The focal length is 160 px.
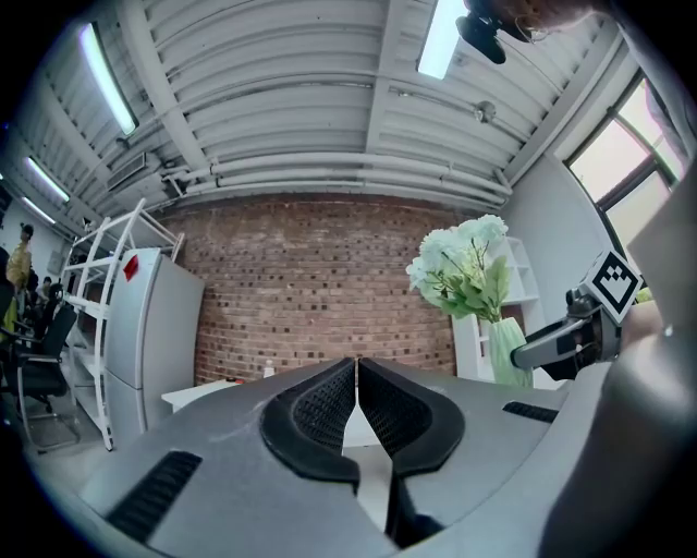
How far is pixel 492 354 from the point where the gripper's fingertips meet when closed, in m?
0.201

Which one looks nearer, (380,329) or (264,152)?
(380,329)

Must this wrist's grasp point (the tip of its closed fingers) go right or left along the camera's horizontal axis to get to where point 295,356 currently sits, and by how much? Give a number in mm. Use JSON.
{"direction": "left", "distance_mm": 413}

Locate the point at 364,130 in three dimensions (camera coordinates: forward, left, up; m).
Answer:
(1.264, -0.111, 1.434)

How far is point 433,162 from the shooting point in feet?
4.896

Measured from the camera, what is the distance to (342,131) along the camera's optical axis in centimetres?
127.3

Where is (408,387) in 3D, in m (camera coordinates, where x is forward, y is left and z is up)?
(0.068, -0.027, -0.052)

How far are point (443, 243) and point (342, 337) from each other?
1.072 m

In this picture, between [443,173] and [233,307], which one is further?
[443,173]

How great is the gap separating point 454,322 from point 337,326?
0.915 m

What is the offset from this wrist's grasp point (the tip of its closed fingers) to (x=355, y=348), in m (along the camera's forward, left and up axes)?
(1.025, -0.013, -0.442)

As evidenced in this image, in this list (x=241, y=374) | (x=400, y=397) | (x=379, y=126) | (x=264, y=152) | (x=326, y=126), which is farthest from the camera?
(x=264, y=152)

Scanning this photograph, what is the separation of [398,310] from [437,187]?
138.4 cm

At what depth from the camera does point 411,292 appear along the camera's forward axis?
1.307 meters

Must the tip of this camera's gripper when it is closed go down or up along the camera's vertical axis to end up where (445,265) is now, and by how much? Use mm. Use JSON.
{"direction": "up", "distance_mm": 73}

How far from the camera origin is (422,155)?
1430 millimetres

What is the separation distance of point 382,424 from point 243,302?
4.600 ft

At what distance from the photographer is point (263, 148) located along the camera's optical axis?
1.327 m

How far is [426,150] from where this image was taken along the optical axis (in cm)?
139.9

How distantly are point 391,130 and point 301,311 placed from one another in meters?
1.823

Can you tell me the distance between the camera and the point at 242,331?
108.9cm

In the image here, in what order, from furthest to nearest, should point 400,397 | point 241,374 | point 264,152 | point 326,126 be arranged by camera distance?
point 264,152 → point 326,126 → point 241,374 → point 400,397

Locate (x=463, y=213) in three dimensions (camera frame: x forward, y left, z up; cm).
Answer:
(169.9, -133.6, 80.4)

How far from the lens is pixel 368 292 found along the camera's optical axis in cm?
127.9

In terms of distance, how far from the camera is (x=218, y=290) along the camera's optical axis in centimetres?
116.8

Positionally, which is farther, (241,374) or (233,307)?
(233,307)

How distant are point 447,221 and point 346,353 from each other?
1.657m
